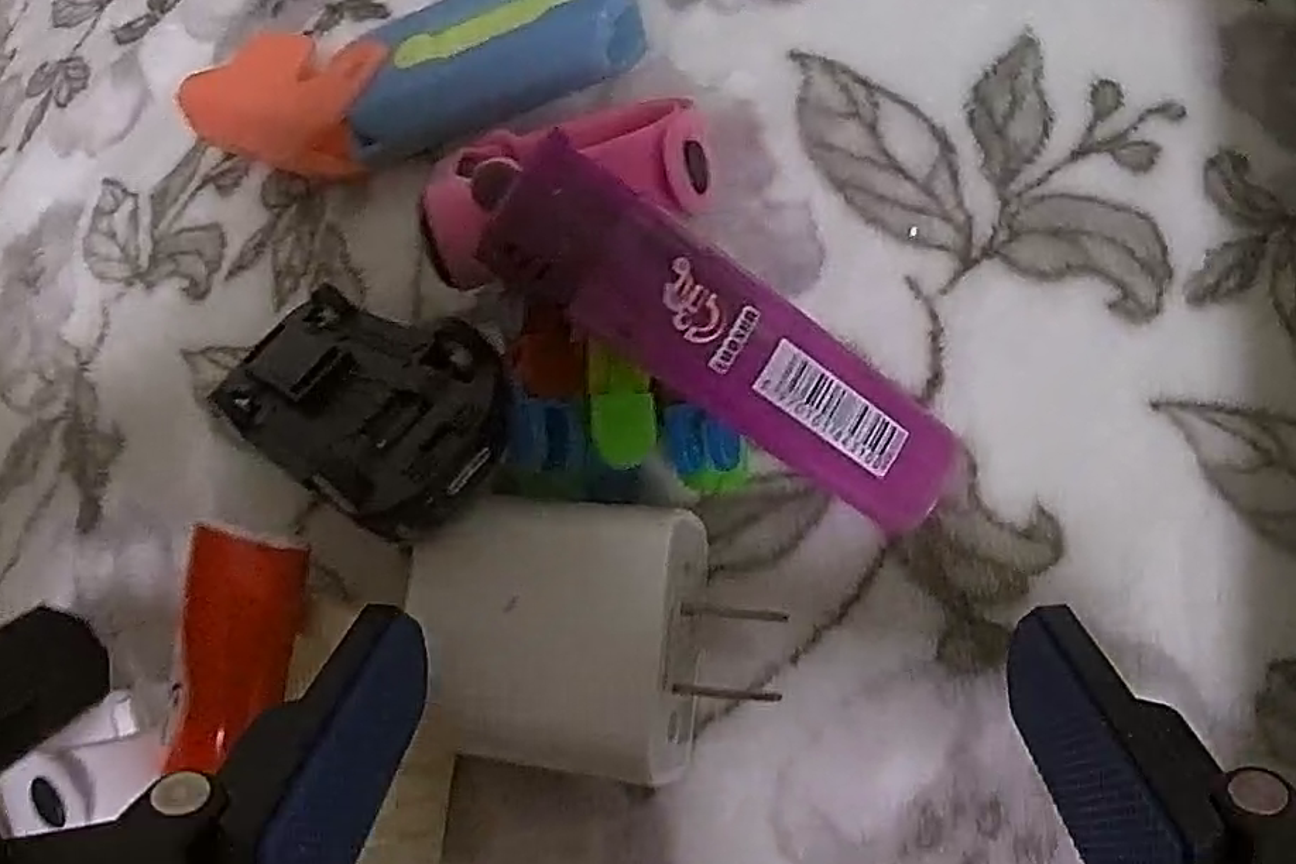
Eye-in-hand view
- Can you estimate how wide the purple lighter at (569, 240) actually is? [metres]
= 0.019
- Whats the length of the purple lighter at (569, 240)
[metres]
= 0.085
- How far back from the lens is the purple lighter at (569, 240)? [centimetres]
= 10.8
